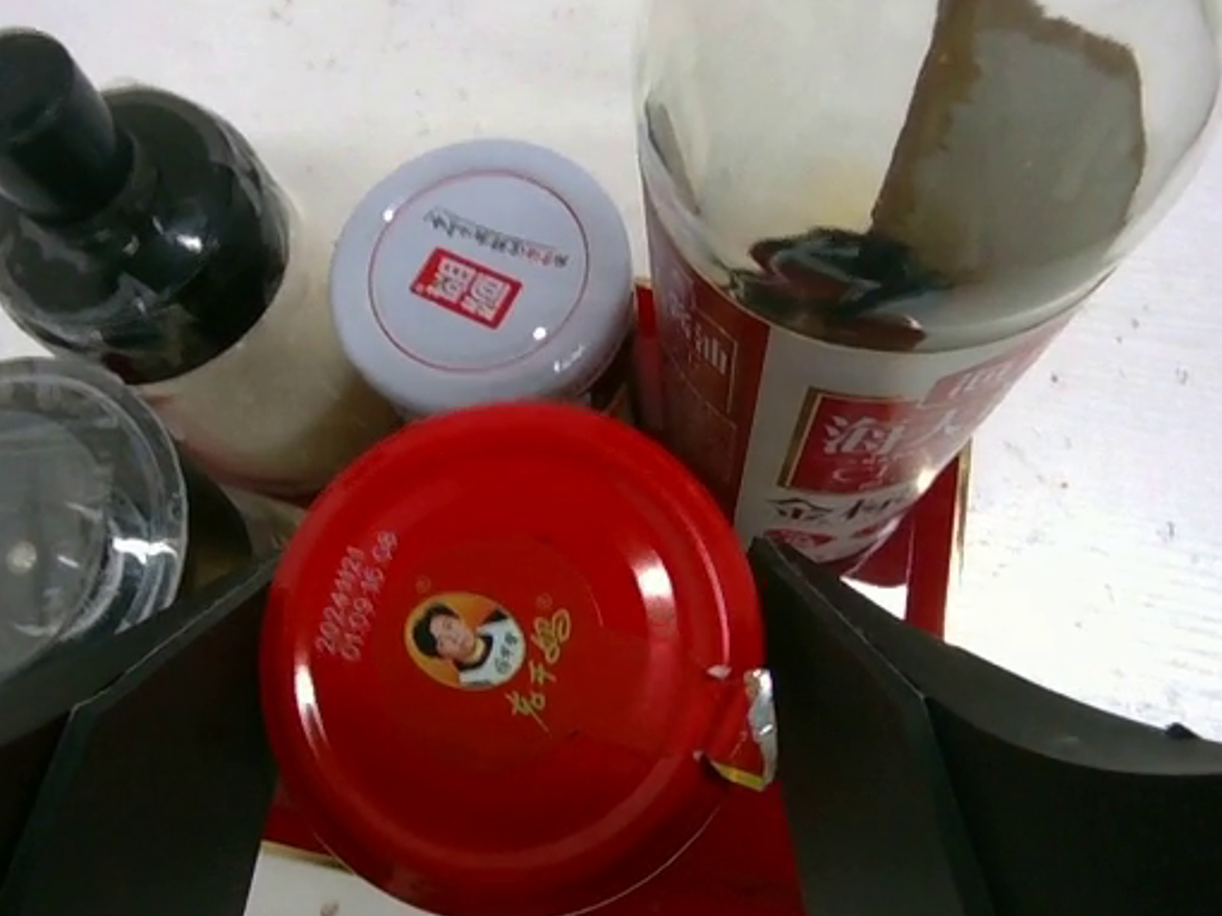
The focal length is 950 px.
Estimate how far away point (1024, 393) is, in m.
0.262
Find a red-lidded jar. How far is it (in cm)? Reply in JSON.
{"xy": [517, 687], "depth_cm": 11.0}
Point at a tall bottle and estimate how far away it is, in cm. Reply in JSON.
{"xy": [917, 233], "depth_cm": 9.9}
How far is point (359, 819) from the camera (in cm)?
10.8
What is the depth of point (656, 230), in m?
0.128
